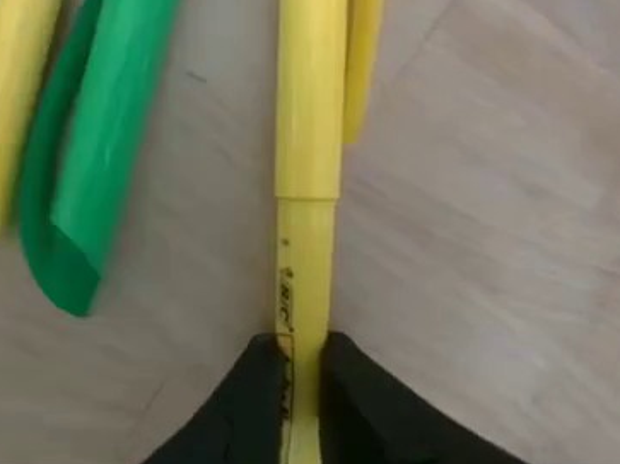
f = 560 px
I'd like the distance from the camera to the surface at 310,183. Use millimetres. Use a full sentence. The depth at the surface at 310,183 is 76 millimeters.
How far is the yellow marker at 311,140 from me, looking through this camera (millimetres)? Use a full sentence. The distance from the camera to the yellow marker at 311,140 is 75 millimeters.
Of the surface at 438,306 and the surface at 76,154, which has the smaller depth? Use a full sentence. Of the surface at 438,306 and the surface at 76,154, nearest the camera position is the surface at 76,154.
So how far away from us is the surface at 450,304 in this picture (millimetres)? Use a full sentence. The camera sees the surface at 450,304 at a depth of 88 millimeters.
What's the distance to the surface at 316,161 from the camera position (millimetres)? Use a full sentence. The surface at 316,161 sits 76 millimeters from the camera.
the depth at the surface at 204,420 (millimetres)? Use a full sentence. From where the picture was taken, the surface at 204,420 is about 67 millimeters away.
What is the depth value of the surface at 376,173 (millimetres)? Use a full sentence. Measured from the camera, the surface at 376,173 is 80 millimeters away.
